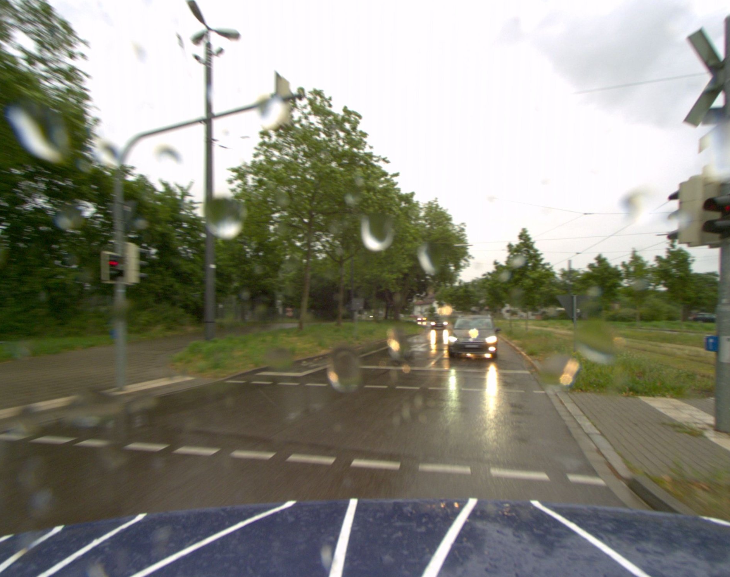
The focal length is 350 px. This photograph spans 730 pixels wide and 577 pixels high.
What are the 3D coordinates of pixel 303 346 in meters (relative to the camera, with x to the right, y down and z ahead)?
(-2.85, 2.66, 15.84)

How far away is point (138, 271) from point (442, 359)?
10.6 meters

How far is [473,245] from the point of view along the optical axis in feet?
111

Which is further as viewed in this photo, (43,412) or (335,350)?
(335,350)

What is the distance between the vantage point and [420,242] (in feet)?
138

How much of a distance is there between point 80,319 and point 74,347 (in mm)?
5221

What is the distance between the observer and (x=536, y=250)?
21899 mm

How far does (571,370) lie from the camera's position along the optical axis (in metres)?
8.48

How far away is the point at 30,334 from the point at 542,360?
19833mm

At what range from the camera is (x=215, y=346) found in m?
12.2

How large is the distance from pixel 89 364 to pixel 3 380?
2.28 metres

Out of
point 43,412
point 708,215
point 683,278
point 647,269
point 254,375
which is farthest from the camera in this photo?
point 647,269

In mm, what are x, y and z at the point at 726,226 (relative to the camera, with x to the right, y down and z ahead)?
(4384, -728, 4534)

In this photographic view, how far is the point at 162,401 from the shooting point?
277 inches

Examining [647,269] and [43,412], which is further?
[647,269]

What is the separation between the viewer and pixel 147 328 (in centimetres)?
1761

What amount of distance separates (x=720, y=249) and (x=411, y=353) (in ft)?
40.8

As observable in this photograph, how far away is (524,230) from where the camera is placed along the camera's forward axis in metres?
22.4

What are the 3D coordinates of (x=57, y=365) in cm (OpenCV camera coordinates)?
(-906, 226, 992)

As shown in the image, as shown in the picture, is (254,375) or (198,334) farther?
(198,334)

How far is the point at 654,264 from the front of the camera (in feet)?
92.9

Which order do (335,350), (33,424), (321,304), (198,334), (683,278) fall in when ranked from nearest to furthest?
(33,424) < (335,350) < (198,334) < (683,278) < (321,304)

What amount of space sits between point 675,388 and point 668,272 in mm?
20244
